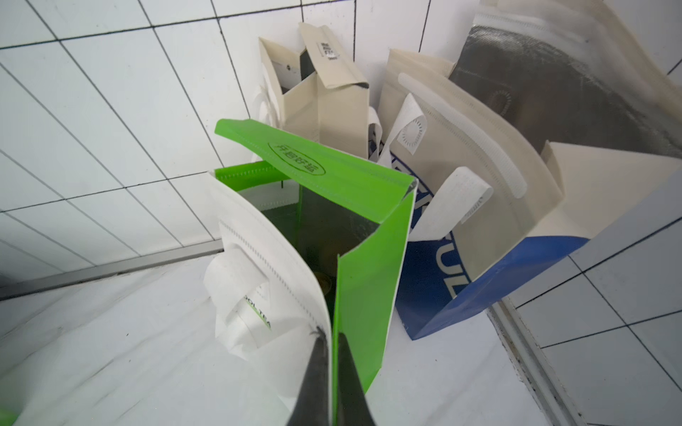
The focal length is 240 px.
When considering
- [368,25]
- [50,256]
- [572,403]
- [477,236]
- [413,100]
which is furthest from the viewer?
[50,256]

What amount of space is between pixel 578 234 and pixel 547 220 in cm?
3.9

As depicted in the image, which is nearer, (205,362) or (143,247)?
(205,362)

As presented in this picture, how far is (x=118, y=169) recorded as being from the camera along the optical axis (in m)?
0.306

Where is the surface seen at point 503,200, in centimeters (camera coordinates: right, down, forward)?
(12.1, -0.9, 16.7)

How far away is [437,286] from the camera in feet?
0.759

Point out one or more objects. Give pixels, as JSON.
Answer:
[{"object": "takeout bag", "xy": [365, 266]}]

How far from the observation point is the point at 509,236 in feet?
0.533

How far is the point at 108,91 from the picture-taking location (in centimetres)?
24.4

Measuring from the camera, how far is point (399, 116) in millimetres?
225

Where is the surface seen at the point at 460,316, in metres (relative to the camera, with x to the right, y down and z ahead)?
(0.164, 0.122, 0.302)

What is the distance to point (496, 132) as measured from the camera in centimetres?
17.1

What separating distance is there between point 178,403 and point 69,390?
0.156 meters

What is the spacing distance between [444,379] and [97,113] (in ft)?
1.623

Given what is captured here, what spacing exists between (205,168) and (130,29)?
153mm

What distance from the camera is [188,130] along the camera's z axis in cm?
29.2

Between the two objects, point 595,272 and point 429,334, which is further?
point 429,334

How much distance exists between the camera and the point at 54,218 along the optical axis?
33.5 cm
